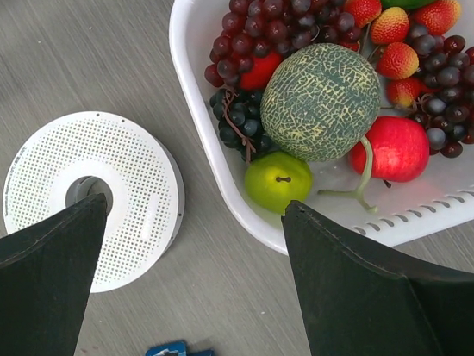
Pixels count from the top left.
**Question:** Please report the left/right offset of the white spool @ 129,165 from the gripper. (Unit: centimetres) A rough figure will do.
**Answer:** left by 7 cm

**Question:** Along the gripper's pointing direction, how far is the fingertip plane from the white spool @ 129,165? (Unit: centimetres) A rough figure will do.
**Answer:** 15 cm

